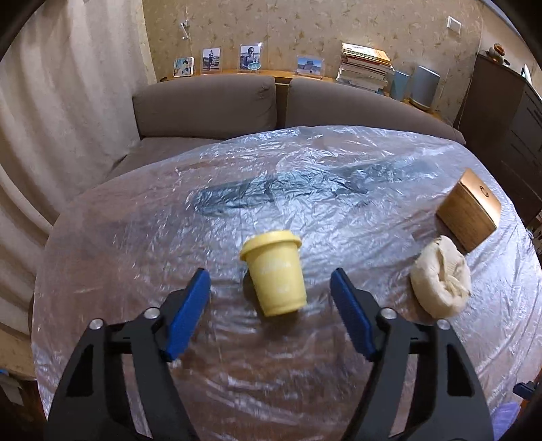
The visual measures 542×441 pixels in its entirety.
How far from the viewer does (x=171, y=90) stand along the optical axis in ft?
2.939

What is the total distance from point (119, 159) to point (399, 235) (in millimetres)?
1450

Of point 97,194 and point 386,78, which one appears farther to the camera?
point 386,78

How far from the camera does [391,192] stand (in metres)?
0.170

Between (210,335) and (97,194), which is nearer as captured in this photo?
(210,335)

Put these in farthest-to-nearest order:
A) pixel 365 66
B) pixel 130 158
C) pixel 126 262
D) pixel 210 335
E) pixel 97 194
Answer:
pixel 130 158 > pixel 365 66 > pixel 97 194 > pixel 126 262 > pixel 210 335

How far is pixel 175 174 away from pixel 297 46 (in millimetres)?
1124

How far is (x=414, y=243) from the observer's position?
0.138 metres

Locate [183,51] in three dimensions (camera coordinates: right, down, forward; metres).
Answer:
(-0.543, -1.087, 0.919)

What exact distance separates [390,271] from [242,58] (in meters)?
1.246

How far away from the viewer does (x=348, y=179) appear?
17.8 cm

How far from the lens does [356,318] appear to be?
0.242 ft

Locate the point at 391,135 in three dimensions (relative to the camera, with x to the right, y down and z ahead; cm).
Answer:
(17.0, -11.9, 23.5)

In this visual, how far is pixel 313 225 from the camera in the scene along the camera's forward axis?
0.149 m

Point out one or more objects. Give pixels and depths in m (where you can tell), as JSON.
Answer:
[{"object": "plastic-covered table", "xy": [305, 176], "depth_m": 0.179}, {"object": "cream cloth roll", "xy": [440, 282], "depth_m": 0.097}, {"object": "brown cardboard box", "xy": [469, 209]}, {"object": "grey sofa", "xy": [210, 102], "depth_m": 0.908}, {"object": "yellow paper cup", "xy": [274, 271], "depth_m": 0.102}]

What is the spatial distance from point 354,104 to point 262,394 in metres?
0.969

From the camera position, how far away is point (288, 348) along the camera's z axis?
0.101 metres

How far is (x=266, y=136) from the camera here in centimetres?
22.4
